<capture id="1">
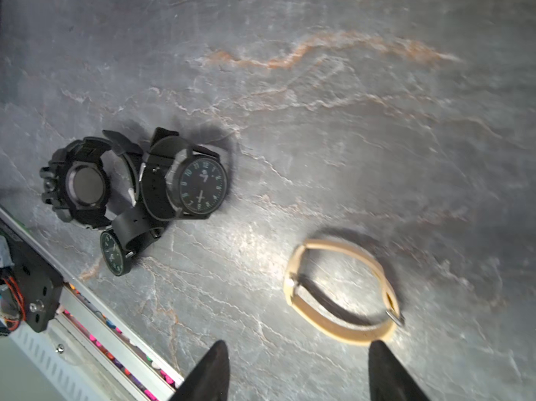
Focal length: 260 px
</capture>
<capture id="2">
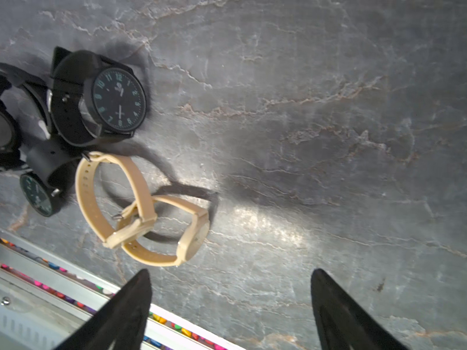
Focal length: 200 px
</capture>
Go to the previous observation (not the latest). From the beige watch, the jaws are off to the left as seen in the photo.
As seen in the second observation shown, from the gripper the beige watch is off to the left.
